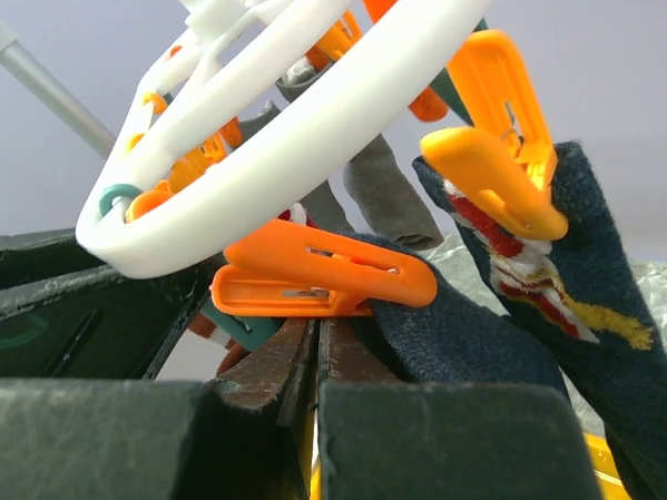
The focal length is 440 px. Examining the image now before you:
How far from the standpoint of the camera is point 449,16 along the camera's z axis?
77 mm

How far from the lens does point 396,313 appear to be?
0.115m

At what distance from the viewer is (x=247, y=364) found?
0.293ft

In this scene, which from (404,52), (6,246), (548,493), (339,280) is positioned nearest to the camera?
(548,493)

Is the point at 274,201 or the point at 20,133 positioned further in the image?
the point at 20,133

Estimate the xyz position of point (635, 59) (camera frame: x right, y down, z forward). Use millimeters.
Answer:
(285, -180, 408)

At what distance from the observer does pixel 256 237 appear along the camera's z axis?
0.095m

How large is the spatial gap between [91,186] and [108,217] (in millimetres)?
487

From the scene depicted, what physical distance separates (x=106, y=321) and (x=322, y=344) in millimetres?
65

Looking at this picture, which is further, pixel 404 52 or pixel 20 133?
pixel 20 133

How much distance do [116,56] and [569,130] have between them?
542mm

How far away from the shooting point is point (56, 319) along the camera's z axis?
0.117 metres

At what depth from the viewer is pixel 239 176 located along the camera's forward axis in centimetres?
7.9

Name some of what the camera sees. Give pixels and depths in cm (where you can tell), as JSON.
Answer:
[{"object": "orange clothespin", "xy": [323, 280], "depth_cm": 10.3}, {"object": "dark navy sock", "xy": [540, 288]}]

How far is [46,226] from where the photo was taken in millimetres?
509

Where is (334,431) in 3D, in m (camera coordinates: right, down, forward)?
(0.000, 0.013, 0.032)

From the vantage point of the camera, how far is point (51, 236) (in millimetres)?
142
